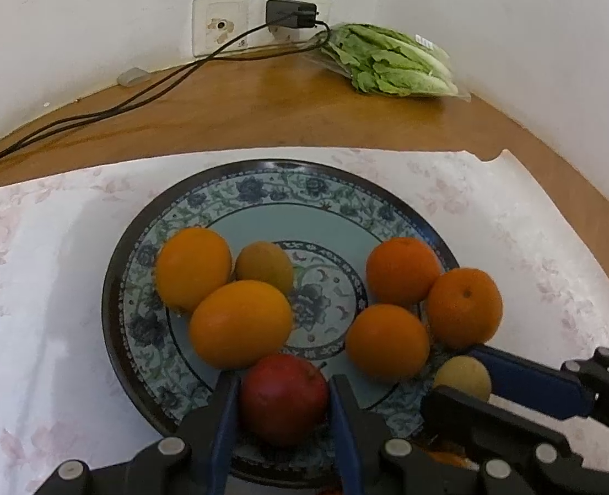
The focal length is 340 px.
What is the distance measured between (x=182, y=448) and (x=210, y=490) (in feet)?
0.043

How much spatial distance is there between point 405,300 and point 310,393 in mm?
64

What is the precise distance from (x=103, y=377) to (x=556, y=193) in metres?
0.488

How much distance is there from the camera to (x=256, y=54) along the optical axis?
44.0 cm

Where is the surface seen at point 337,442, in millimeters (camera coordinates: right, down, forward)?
(11, 60, 92)

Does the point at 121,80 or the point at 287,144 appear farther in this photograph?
the point at 121,80

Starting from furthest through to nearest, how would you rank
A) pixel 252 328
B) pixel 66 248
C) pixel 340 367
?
pixel 66 248 > pixel 340 367 > pixel 252 328

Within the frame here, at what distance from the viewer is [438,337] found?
13.3 cm

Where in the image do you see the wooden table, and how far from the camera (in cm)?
(206, 123), 28.2 cm

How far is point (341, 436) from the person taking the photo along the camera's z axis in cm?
8.6

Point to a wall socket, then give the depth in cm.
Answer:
[237,14], 39.2 cm

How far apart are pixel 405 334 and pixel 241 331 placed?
6.2cm

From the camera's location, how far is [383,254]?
15.1 centimetres

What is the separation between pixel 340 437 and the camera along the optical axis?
0.088m

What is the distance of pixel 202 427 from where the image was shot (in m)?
0.079

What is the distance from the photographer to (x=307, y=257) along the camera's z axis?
175mm

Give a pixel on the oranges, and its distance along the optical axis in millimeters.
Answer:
[386, 341], 122 millimeters

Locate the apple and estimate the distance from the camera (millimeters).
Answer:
(284, 398), 98 millimeters

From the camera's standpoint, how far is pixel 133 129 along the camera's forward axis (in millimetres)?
266

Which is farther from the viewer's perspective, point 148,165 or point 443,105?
point 443,105

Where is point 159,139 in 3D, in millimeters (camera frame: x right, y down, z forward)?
(-120, -95, 258)
